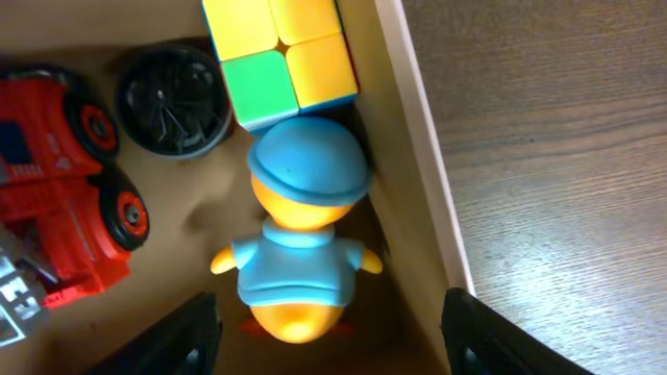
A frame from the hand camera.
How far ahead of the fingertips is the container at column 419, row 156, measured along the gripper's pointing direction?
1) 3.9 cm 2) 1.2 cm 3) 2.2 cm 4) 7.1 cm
3) 2.2 cm
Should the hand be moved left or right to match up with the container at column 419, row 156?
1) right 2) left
1) right
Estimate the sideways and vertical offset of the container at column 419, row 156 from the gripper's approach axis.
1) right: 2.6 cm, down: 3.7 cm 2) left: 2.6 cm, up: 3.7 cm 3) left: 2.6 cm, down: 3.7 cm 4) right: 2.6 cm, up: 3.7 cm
4) right: 2.6 cm, up: 3.7 cm
